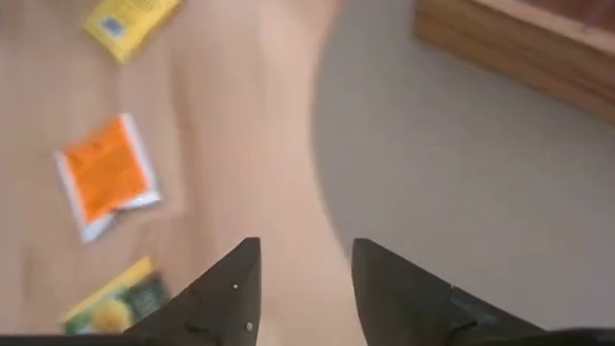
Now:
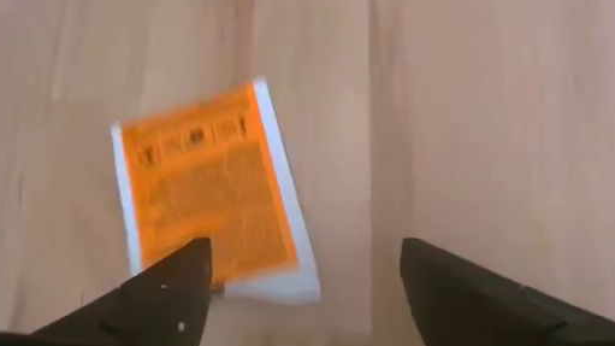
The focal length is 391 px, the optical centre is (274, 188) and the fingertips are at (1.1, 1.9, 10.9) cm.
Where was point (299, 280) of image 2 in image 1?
[151, 196]
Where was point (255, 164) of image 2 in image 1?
[124, 152]
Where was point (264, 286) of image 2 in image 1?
[136, 202]
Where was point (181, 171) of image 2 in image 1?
[92, 164]
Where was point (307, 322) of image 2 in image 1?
[161, 215]
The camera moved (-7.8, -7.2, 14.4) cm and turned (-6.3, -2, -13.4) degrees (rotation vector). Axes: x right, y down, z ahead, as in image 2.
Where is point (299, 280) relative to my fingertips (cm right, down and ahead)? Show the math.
Same point in image 1: (151, 196)
Lens distortion: small
Without the rotation = (151, 196) rotated by (6.3, 2, 13.4) degrees = (171, 126)
Disparity in y = 126 - 280 = -154 px
Pixels from centre = 126 - 188 = -62 px
Depth = (focal length * move down - pixels from centre * move ahead) / disparity = (391 * (-7.2) - (-62) * 14.4) / (-154) = (-2815.2 - (-892.8)) / (-154) = -1922.4 / (-154) = 12.5 cm
Right of the camera = (x - centre x) * depth / focal length = (299 - 274) * 12.5 / 391 = 0.8 cm
Down from the camera = (y - centre y) * depth / focal length = (280 - 188) * 12.5 / 391 = 2.9 cm
Offset = (right, down, depth) - fingertips = (0.8, 2.9, 12.5) - (1.1, 1.9, 10.9) = (-0.3, 1.0, 1.6) cm
Between the fingers? maybe
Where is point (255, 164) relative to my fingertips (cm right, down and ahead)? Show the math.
Same point in image 1: (124, 152)
Lens distortion: small
Without the rotation = (124, 152) rotated by (6.3, 2, 13.4) degrees = (154, 76)
Disparity in x = 154 - 255 = -101 px
Pixels from centre = 154 - 274 = -120 px
Depth = (focal length * move right - pixels from centre * move ahead) / disparity = (391 * (-7.8) - (-120) * 14.4) / (-101) = (-3049.8 - (-1728)) / (-101) = -1321.8 / (-101) = 13.1 cm
Right of the camera = (x - centre x) * depth / focal length = (255 - 274) * 13.1 / 391 = -0.6 cm
Down from the camera = (y - centre y) * depth / focal length = (164 - 188) * 13.1 / 391 = -0.8 cm
Offset = (right, down, depth) - fingertips = (-0.6, -0.8, 13.1) - (1.1, 1.9, 10.9) = (-1.7, -2.7, 2.2) cm
Between the fingers? no
